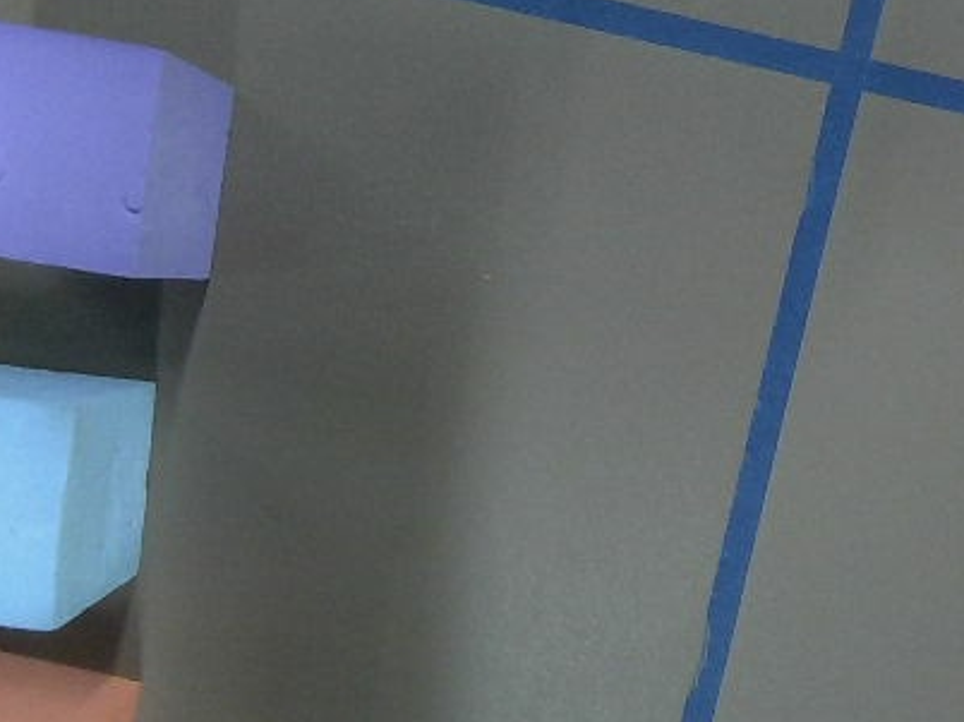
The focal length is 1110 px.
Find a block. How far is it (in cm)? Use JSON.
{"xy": [68, 152], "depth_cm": 28.6}
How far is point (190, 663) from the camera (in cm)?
35.6
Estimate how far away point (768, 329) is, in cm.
35.4
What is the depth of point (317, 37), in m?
0.345
